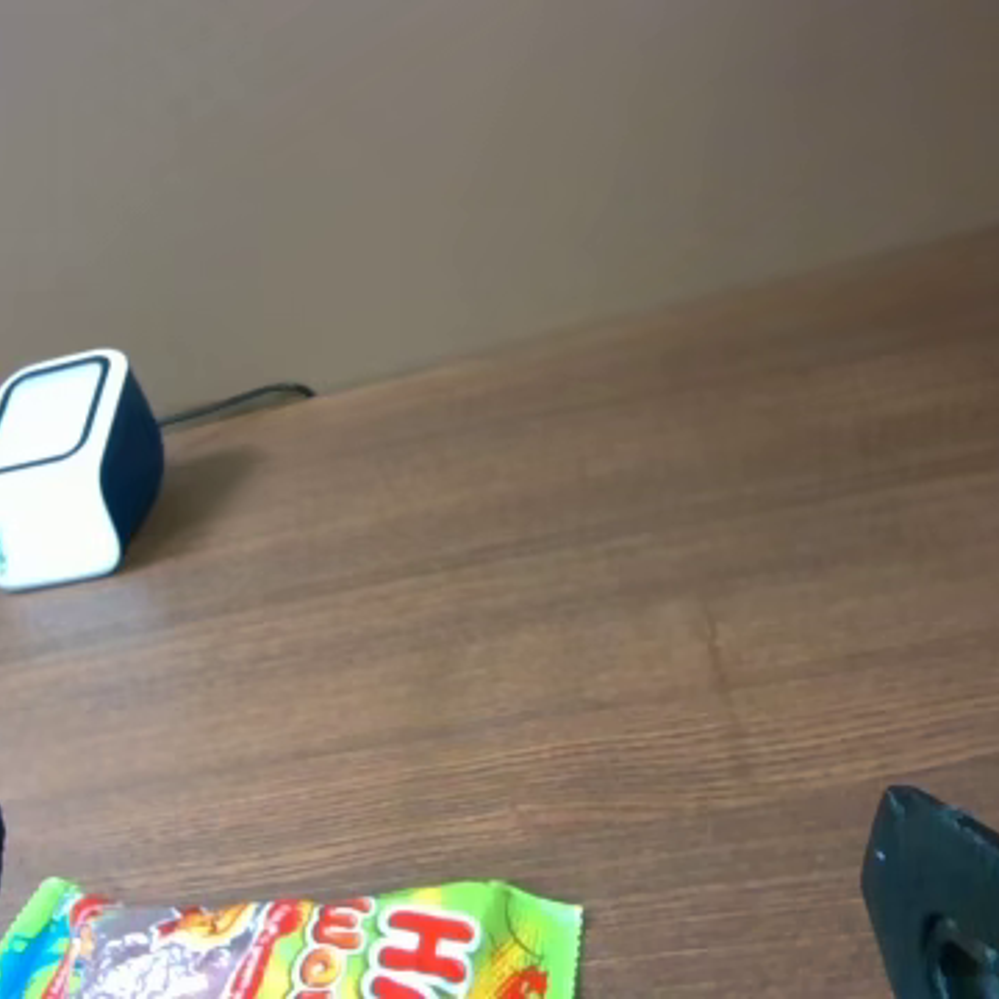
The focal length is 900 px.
the green snack bag seen at (462, 942) lateral displacement from the fingertips ... right: 0.7cm
the green snack bag seen at (462, 942) forward separation from the fingertips along the tool axis ... 9.4cm
